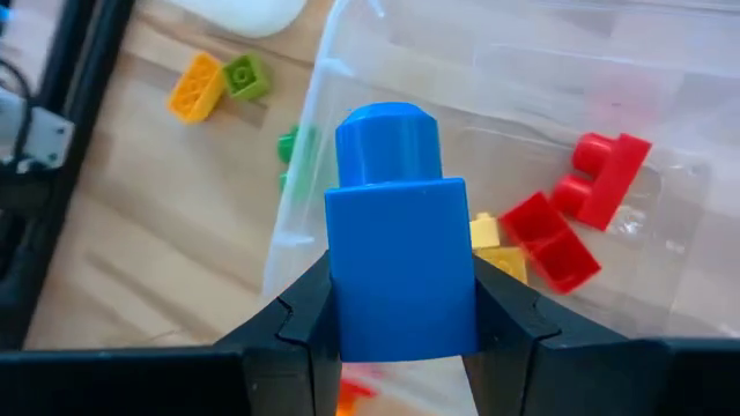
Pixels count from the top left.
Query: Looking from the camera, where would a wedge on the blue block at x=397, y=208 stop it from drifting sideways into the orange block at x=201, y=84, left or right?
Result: left
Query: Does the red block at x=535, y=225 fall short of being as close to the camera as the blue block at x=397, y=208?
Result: yes
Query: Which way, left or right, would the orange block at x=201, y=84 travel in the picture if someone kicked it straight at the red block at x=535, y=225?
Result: right
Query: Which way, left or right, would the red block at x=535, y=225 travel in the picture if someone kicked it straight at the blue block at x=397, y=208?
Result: left
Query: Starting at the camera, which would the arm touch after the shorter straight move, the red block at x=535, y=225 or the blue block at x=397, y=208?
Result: the blue block
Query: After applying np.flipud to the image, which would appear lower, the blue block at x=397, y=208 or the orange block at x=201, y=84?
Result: the orange block
